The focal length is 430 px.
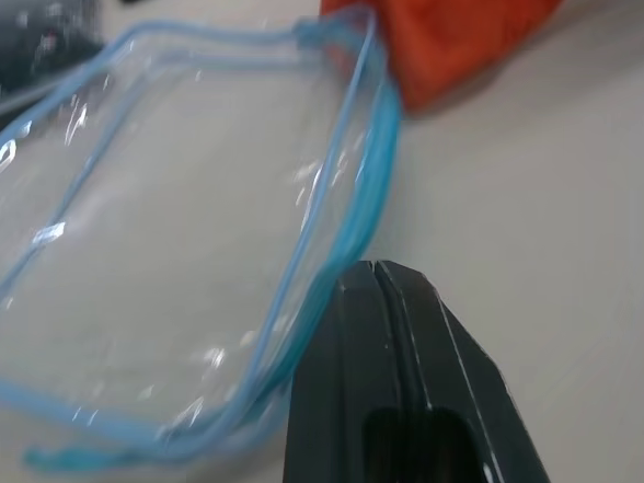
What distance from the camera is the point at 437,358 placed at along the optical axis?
0.204ft

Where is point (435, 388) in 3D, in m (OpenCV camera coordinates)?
(0.015, 0.020, 0.058)

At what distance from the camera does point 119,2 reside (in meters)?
0.411

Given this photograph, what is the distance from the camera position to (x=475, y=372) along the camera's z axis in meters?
0.061

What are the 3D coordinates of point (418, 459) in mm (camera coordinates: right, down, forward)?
(14, 31, 59)

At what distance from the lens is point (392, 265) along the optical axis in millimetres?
86

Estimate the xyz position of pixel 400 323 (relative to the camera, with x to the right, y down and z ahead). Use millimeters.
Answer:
(12, 13, 67)

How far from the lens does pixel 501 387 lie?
60mm

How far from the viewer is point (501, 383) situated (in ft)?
0.198

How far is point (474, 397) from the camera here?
0.190 ft

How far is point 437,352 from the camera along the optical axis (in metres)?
0.063

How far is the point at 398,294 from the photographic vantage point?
74mm
